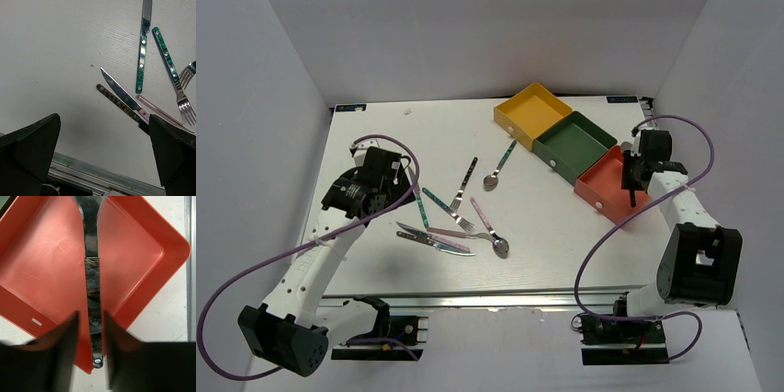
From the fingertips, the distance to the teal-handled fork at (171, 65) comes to 23.2 cm.
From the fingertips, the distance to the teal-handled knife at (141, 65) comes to 20.7 cm.
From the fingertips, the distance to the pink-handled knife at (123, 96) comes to 19.2 cm.
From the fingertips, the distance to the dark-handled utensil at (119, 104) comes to 18.8 cm.
